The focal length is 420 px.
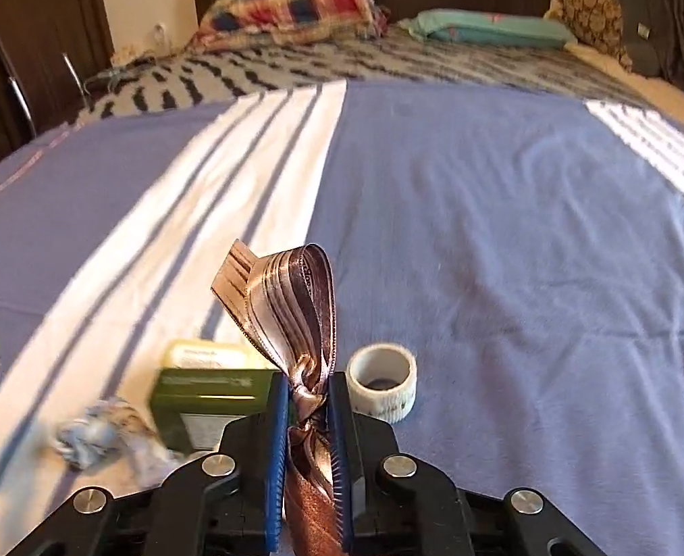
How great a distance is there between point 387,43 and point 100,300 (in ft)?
3.716

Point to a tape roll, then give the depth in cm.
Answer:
(382, 382), 19.7 cm

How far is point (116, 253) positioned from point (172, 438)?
0.726 feet

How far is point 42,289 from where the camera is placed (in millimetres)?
298

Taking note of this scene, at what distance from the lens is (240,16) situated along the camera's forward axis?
1.191 m

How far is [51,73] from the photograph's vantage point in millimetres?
1248

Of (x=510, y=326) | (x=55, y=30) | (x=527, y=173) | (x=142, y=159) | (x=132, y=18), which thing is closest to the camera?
(x=510, y=326)

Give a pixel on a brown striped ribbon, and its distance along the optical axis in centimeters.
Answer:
(296, 307), 13.2 centimeters

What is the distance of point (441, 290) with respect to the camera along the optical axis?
0.264m

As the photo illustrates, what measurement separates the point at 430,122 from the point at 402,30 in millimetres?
1022

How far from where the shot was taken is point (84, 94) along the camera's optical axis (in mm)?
1395

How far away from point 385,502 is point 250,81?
3.135 feet

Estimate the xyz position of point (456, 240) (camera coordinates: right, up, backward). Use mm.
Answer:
(86, 28, -303)

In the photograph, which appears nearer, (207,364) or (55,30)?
(207,364)

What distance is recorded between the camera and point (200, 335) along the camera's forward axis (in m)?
0.246

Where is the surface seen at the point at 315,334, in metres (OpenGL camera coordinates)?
(-0.008, -0.018, -0.130)

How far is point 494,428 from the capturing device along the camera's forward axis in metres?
0.181

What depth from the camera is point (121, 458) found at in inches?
7.07
